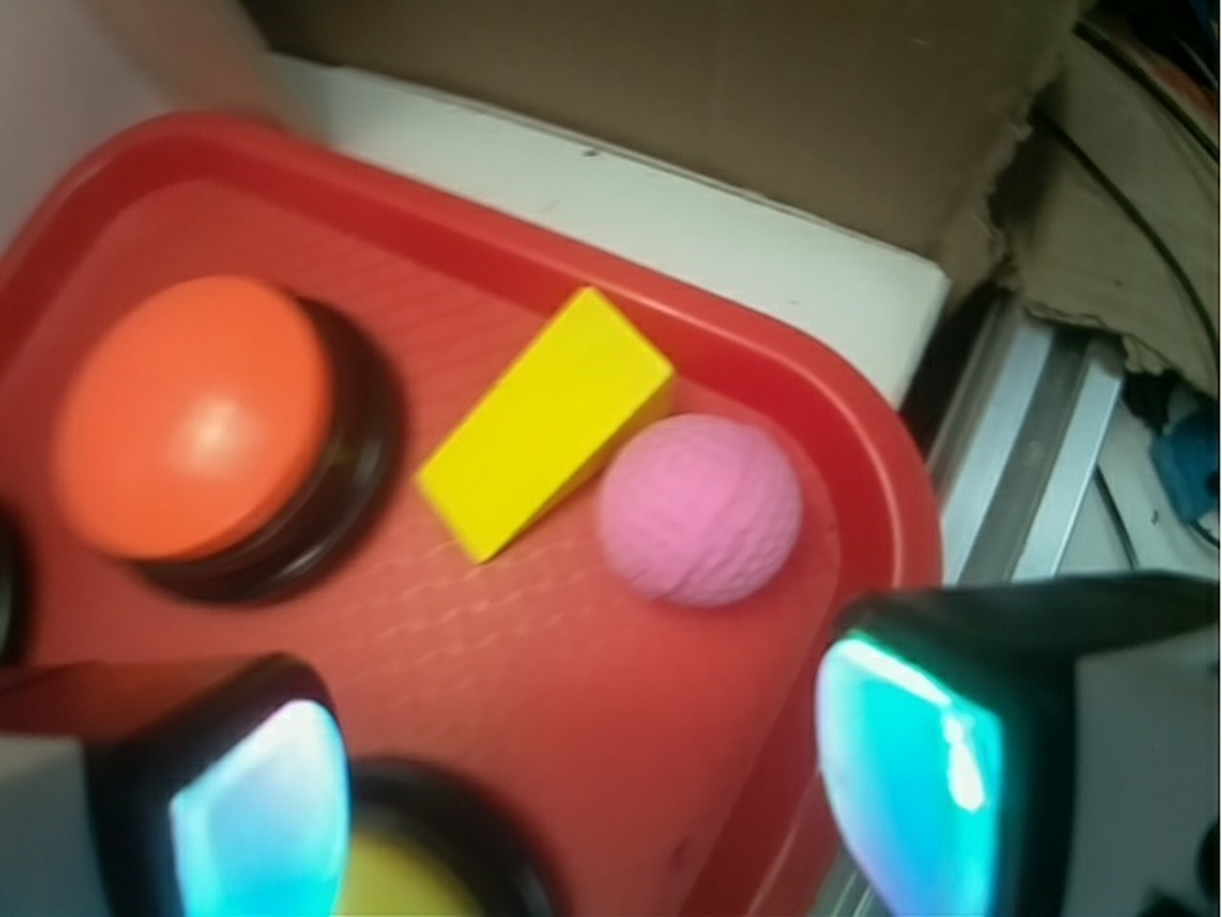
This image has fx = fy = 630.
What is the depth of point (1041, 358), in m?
0.142
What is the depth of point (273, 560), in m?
0.143
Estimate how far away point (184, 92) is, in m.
0.194
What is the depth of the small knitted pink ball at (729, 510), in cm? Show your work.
Real span: about 3.8 cm
Endpoints: (600, 510), (800, 510)
Apparent span = 800 - 600 = 200 px
Distance = focal length * real span / apparent span = 630 * 3.8 / 200 = 12.0 cm
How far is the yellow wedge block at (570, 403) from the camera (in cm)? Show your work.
Real span: about 6.4 cm
Endpoints: (448, 526), (640, 334)
Apparent span = sqrt((640 - 448)^2 + (526 - 334)^2) = 272 px
Distance = focal length * real span / apparent span = 630 * 6.4 / 272 = 14.8 cm
